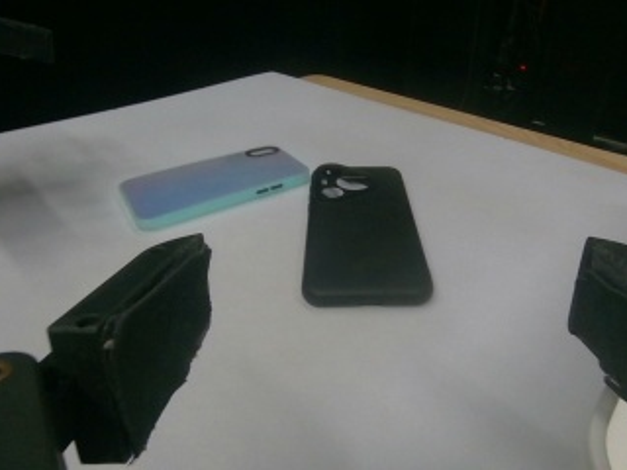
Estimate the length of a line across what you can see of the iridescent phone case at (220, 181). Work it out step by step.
Real size: about 14.5 cm
Opposite edges: (130, 208), (297, 160)
Size in pixels = sqrt((297 - 130)^2 + (208 - 160)^2) = 174 px
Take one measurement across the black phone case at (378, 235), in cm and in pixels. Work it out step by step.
Real size: about 7.5 cm
Opposite edges: (306, 235), (418, 235)
Size in pixels = 418 - 306 = 112 px
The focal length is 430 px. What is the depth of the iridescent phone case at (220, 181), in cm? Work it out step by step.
Depth = focal length * real size / size in pixels = 430 * 14.5 / 174 = 35.8 cm
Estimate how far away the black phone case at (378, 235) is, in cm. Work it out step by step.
Depth = focal length * real size / size in pixels = 430 * 7.5 / 112 = 28.8 cm
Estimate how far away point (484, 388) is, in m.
0.203
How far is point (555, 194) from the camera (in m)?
0.357
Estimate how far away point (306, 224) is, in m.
0.318
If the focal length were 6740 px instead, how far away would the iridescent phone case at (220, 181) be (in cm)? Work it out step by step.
Depth = focal length * real size / size in pixels = 6740 * 14.5 / 174 = 561.7 cm
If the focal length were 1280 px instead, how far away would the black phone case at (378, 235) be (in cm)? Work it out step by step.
Depth = focal length * real size / size in pixels = 1280 * 7.5 / 112 = 85.7 cm
